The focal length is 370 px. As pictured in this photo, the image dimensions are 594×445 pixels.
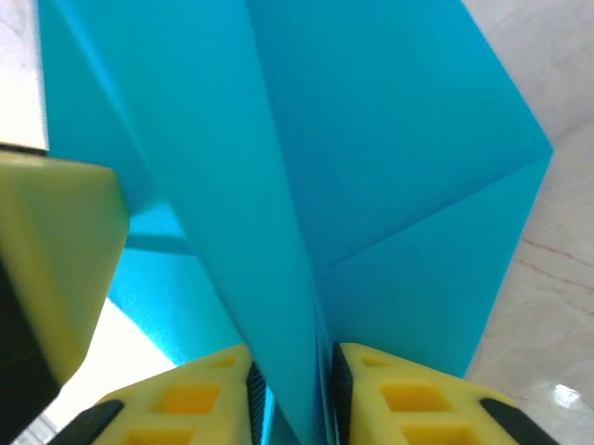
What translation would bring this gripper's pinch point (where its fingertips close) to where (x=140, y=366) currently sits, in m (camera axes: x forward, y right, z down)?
(0.057, -0.064, 0.024)

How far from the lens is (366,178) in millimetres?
76

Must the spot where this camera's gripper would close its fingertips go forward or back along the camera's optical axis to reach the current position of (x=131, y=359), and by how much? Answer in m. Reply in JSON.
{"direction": "forward", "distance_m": 0.059}

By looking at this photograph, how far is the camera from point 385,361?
7.7 centimetres

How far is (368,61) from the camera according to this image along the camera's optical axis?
2.75 inches

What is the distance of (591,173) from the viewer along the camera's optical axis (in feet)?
0.194

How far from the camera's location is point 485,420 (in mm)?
56

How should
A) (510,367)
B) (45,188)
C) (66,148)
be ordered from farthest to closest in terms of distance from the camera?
(66,148), (510,367), (45,188)

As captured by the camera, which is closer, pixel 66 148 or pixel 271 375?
pixel 271 375

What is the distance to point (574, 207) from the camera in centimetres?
6.2

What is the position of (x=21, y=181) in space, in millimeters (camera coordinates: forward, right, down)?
(47, -35, -6)

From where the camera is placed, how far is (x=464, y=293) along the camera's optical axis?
0.074m

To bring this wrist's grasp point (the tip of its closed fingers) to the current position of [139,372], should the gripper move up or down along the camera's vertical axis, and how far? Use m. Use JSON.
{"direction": "down", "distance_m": 0.027}

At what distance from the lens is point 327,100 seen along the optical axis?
7.5cm

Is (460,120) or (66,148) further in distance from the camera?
(66,148)

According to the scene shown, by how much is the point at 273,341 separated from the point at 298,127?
0.045 meters

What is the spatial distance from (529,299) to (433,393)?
2.6 cm

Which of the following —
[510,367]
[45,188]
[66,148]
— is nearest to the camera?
[45,188]

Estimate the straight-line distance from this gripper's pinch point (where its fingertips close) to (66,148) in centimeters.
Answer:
8.4

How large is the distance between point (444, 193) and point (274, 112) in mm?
39

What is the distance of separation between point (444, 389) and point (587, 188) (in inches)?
1.67

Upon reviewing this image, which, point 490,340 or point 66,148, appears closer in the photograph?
point 490,340

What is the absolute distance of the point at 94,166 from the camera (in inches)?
2.69

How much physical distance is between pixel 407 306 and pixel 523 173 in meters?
0.035

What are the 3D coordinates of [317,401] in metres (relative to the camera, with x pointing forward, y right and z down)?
(0.081, 0.006, 0.040)

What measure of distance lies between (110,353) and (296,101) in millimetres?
141

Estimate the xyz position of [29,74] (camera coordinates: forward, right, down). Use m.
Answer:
(0.126, -0.092, -0.052)
